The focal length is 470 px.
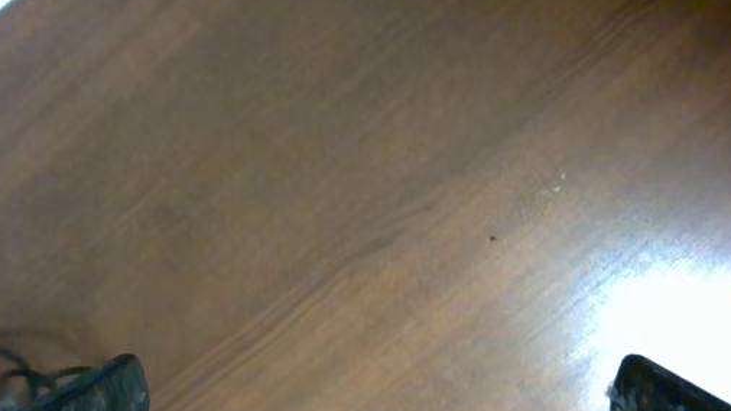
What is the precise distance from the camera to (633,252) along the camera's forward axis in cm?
41.8

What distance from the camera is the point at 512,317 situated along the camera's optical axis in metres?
0.419

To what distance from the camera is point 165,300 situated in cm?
43.8

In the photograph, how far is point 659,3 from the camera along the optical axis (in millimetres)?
438

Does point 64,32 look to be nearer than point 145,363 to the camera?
No

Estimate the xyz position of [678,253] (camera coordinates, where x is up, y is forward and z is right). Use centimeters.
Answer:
(-4.4, 41.6, 28.6)

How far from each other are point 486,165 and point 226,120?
0.814ft

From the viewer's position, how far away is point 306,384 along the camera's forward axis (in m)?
0.424

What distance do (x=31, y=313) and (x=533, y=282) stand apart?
47.1 centimetres

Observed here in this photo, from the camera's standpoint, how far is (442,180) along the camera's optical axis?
0.434 metres

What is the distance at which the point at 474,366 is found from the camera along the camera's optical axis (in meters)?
0.417

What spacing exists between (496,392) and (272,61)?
37.1 cm

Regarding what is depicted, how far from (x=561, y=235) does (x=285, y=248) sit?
0.254 m

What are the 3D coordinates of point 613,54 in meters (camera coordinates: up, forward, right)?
(0.142, 0.436, 0.233)

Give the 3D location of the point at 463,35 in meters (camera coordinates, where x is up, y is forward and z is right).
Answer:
(0.160, 0.445, 0.093)

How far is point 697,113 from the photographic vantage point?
1.399 ft

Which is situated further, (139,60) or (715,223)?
(139,60)

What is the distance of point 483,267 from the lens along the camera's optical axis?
42.4 centimetres

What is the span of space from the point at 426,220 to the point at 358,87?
0.461 feet

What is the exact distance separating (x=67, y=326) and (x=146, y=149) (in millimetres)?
181

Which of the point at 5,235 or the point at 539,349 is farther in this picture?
the point at 5,235
